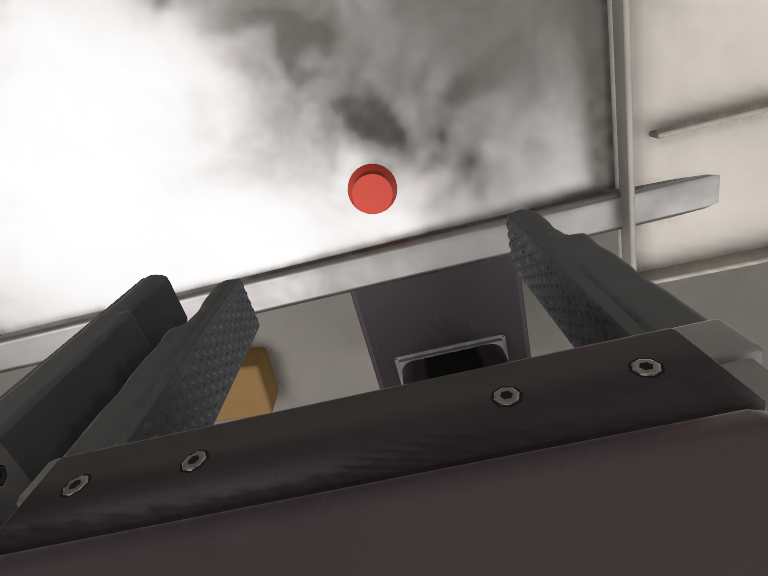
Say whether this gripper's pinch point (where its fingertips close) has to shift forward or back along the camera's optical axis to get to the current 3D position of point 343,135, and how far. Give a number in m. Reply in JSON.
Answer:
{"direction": "forward", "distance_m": 0.123}

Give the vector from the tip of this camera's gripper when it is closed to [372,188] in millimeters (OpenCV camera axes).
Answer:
(-5, -62, 121)

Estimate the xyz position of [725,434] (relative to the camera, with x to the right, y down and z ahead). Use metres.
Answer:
(0.040, 0.017, 0.052)

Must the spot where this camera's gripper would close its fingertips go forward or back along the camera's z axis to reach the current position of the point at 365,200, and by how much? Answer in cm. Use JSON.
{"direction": "forward", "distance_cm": 12.4}

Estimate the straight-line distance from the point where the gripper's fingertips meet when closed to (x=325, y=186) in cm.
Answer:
15.8

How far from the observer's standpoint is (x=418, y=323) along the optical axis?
1.07 m

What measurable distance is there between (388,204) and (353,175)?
0.03 metres

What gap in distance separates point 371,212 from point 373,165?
0.109 feet

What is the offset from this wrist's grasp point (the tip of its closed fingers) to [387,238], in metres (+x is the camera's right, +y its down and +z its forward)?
(0.006, -0.031, 0.155)

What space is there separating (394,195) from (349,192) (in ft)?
0.11

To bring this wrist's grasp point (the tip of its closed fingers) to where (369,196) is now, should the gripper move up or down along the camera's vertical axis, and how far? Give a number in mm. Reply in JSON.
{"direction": "up", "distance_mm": 57}

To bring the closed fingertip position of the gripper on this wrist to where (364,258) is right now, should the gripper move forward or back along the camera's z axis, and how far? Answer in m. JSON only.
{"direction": "forward", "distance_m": 0.146}

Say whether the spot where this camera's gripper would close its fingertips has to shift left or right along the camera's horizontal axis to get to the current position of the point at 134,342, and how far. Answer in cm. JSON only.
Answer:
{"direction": "left", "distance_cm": 8.0}

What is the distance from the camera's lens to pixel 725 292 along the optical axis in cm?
132.3

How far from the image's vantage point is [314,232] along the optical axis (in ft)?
1.11

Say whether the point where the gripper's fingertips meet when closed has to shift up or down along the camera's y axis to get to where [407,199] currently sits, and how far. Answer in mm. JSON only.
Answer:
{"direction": "up", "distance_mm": 59}

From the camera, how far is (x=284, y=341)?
1.36 metres

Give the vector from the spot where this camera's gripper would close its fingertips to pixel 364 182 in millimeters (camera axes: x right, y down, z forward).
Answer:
(-10, -66, 119)

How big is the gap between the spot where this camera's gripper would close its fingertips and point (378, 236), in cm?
15.8

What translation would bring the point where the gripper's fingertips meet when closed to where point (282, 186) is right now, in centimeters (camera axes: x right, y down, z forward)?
(-7.1, -6.7, 13.7)
